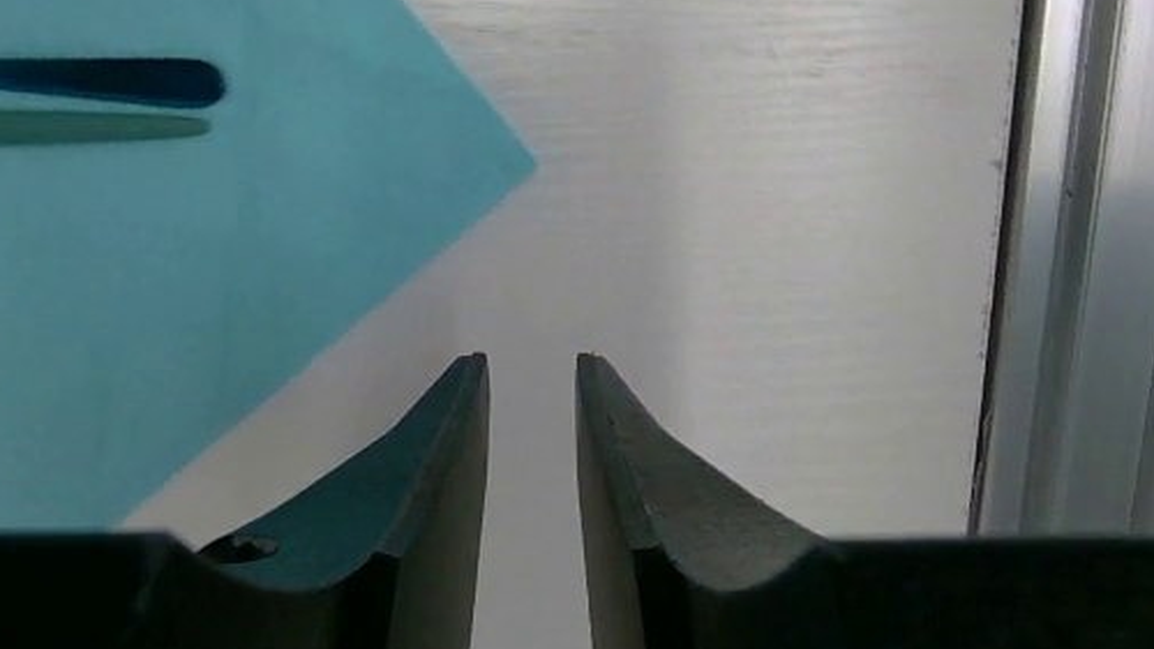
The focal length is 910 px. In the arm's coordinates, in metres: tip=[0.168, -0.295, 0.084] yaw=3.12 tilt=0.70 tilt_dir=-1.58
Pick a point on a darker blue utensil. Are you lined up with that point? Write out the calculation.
Darker blue utensil: pixel (171, 84)
Going straight down, the gripper lands at: (536, 289)
Offset right in the picture ≈ -0.083 m
Offset up in the picture ≈ 0.049 m
Picture right, in the arm's axes = (cos(yaw), sin(yaw)) = (cos(3.12), sin(3.12)) = (-1.000, 0.022)
Picture up, in the arm's axes = (-sin(yaw), cos(yaw)) = (-0.022, -1.000)
Move = offset right × picture right + offset up × picture up = -0.083 × (-1.000, 0.022) + 0.049 × (-0.022, -1.000) = (0.082, -0.051) m
New position = tip + move = (0.168, -0.295) + (0.082, -0.051) = (0.250, -0.346) m
Length of the move = √(0.082² + (-0.051)²) = 0.097 m
Lined up (within 0.02 m)? 0.097 ≥ 0.02, so no
